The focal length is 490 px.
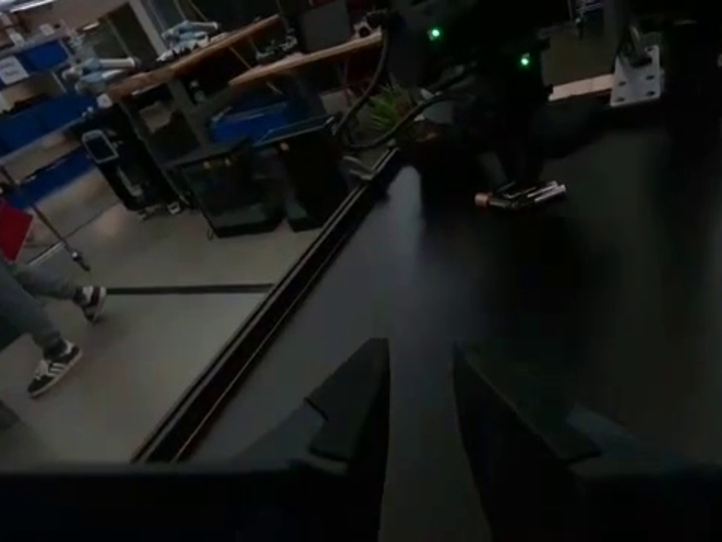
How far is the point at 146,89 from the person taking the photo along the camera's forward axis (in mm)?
3372

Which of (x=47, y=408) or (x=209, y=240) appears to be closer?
(x=47, y=408)

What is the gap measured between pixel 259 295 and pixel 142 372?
0.59m

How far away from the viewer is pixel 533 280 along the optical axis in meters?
0.38

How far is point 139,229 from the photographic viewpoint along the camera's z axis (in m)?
3.84

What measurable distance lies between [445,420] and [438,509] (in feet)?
0.19

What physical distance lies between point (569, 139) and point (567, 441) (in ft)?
1.28

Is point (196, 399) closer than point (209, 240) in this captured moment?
Yes

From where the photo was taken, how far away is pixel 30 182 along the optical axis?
358.3 centimetres

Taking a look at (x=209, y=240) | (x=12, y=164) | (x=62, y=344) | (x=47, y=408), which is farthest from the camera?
(x=12, y=164)

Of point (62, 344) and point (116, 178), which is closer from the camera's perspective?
point (62, 344)

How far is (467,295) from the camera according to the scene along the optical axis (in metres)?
0.40

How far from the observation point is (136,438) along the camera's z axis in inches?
68.82

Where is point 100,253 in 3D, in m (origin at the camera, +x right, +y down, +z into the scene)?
(-1.955, -0.129, 3.695)

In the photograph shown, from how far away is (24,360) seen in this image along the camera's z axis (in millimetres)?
2650

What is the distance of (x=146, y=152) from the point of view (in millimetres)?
3585

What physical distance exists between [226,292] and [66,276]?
185.5cm

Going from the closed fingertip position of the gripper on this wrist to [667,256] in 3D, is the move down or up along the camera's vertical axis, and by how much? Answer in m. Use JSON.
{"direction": "up", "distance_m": 0.030}

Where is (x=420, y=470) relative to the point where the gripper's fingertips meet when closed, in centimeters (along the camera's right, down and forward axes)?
(2.2, 9.8, 17.6)

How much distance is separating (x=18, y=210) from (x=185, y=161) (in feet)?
4.23

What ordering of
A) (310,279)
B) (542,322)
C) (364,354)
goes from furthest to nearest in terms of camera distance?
(310,279), (542,322), (364,354)

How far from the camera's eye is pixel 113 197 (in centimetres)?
448.2

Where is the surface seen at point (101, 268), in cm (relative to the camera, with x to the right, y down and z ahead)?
(-179.2, -1.5, 340.6)

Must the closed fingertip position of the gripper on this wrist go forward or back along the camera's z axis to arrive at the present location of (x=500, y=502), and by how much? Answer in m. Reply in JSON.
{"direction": "back", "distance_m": 0.029}

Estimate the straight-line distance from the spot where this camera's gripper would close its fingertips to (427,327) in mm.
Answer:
281

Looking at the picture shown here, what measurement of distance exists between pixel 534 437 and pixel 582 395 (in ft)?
0.82

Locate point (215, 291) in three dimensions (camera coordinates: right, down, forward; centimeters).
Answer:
(-72.4, 10.2, 245.8)
